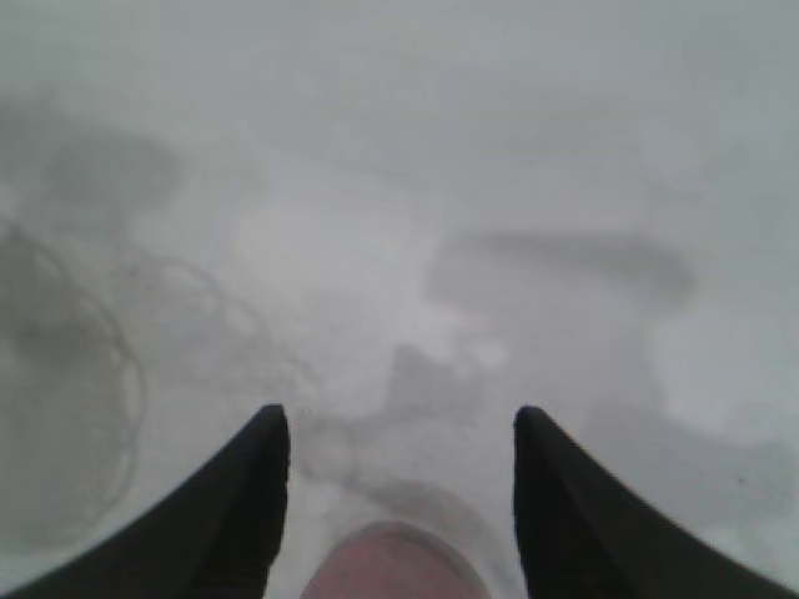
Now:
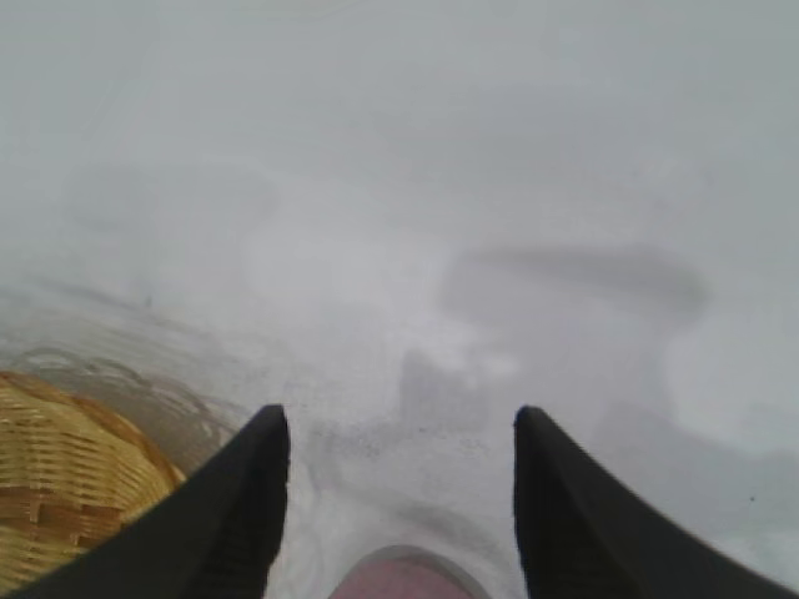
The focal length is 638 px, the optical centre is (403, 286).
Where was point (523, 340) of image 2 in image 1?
[506, 327]
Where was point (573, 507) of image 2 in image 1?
on the gripper
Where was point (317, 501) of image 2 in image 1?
[306, 482]
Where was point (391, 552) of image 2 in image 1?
[377, 530]
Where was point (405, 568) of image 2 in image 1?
[391, 545]
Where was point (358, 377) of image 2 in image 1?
[346, 363]
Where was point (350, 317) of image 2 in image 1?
[338, 305]
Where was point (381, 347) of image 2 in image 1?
[368, 334]
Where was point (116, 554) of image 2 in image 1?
on the gripper
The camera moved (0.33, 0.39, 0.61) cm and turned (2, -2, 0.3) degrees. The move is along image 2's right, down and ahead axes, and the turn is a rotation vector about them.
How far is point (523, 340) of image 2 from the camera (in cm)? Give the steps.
Match in image 1: (506, 327)
Lens distortion: small
Without the rotation = (506, 327) rotated by (-2, 2, -0.3) degrees = (530, 349)
Parallax in y = 349 − 340 = 9 px, too small to triangulate
Depth ≈ 21.9 cm
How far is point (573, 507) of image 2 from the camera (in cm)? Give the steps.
Match in image 1: it moves with the camera, so can't triangulate
Depth ≈ 8.8 cm
